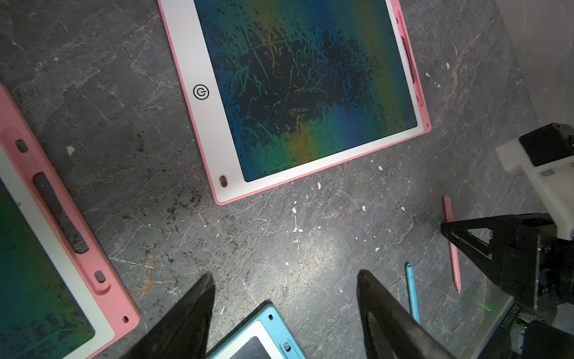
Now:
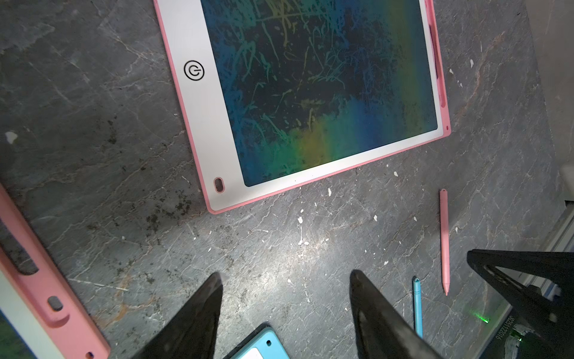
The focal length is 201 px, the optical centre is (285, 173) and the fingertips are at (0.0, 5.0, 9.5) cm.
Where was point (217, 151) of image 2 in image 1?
[221, 154]
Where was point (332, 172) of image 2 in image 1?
[320, 168]
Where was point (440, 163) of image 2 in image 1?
[424, 157]
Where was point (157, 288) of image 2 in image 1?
[176, 267]
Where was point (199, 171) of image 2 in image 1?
[207, 170]
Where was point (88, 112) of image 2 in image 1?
[123, 129]
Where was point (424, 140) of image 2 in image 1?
[405, 137]
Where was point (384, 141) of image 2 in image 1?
[366, 139]
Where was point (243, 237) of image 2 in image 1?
[245, 225]
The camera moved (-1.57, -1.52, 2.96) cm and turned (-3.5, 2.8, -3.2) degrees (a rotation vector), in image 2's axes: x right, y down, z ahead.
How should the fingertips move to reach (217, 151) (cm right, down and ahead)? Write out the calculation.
Same point in image 1: (221, 154)
Lens distortion: small
With the camera's turn undone = (221, 154) rotated by (3.5, -2.8, 3.2) degrees = (211, 137)
Shift in y = 137 − 151 = -14 px
Pixels from centre = 137 − 173 = -36 px
Depth = (focal length × move down − pixels from centre × move ahead) ÷ shift = (201 × (-1.52) − (-36) × 2.96) ÷ (-14) = (-305.52 − (-106.56)) ÷ (-14) = -198.96 ÷ (-14) = 14.2 cm
Right of the camera = (x − centre x) × depth ÷ focal length = (217 − 285) × 14.2 ÷ 201 = -4.8 cm
Down from the camera = (y − centre y) × depth ÷ focal length = (151 − 173) × 14.2 ÷ 201 = -1.6 cm
From the fingertips = (right, down, depth) − fingertips = (-4.8, -1.6, 14.2) − (0.0, 5.0, 9.5) = (-4.8, -6.6, 4.7) cm
Between the fingers? no
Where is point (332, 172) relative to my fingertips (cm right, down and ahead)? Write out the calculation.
Same point in image 1: (320, 168)
Lens distortion: small
With the camera's turn undone = (320, 168) rotated by (3.5, -2.8, 3.2) degrees = (311, 157)
Shift in x = 311 − 332 = -21 px
Pixels from centre = 311 − 285 = 26 px
Depth = (focal length × move right − pixels from centre × move ahead) ÷ shift = (201 × (-1.57) − 26 × 2.96) ÷ (-21) = (-315.57 − 76.96) ÷ (-21) = -392.53 ÷ (-21) = 18.7 cm
Right of the camera = (x − centre x) × depth ÷ focal length = (332 − 285) × 18.7 ÷ 201 = 4.4 cm
Down from the camera = (y − centre y) × depth ÷ focal length = (172 − 173) × 18.7 ÷ 201 = -0.1 cm
From the fingertips = (right, down, depth) − fingertips = (4.4, -0.1, 18.7) − (0.0, 5.0, 9.5) = (4.4, -5.1, 9.2) cm
Between the fingers? no
